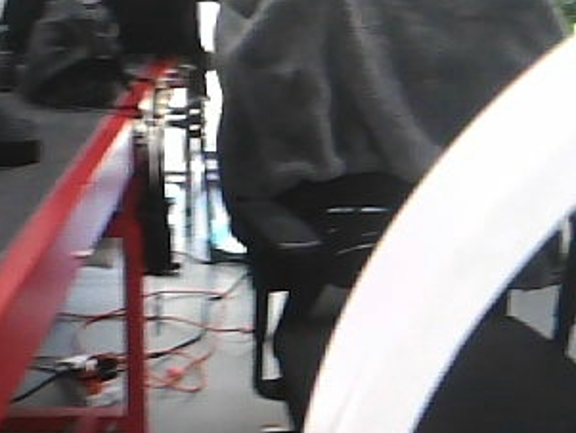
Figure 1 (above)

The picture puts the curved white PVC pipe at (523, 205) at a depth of 0.08 m.
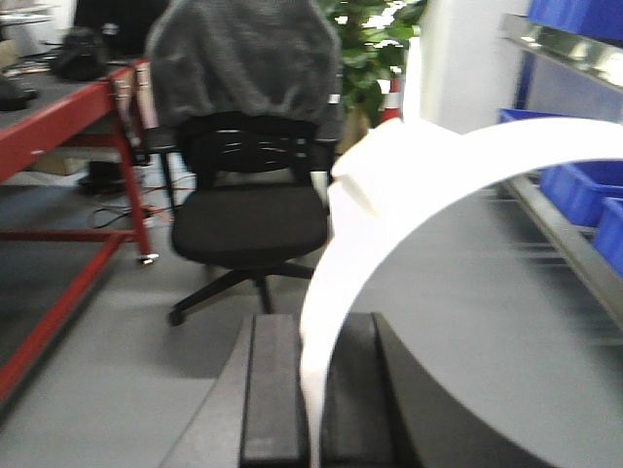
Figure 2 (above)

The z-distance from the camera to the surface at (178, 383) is 1.46 m.
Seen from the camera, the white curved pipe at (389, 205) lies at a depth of 0.10 m.
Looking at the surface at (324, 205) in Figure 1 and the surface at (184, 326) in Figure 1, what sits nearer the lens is the surface at (324, 205) in Figure 1.
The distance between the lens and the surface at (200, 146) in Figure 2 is 1.68 m.
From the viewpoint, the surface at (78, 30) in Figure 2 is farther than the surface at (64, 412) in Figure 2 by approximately 0.21 m.
